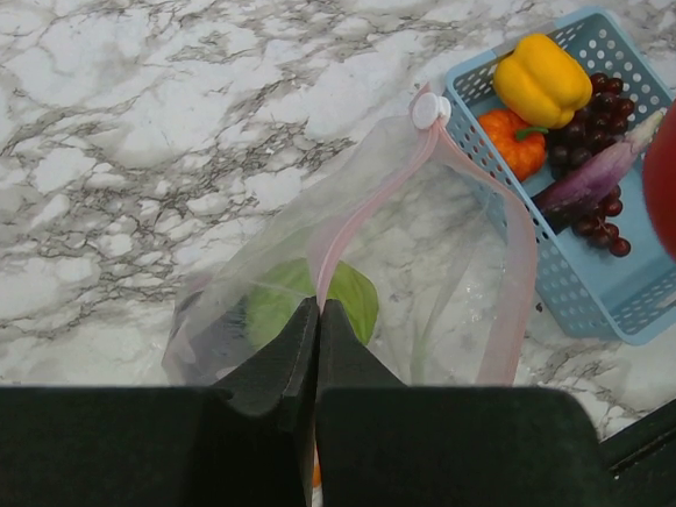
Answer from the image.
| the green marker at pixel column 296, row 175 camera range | not in the image |
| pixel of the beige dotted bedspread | not found |
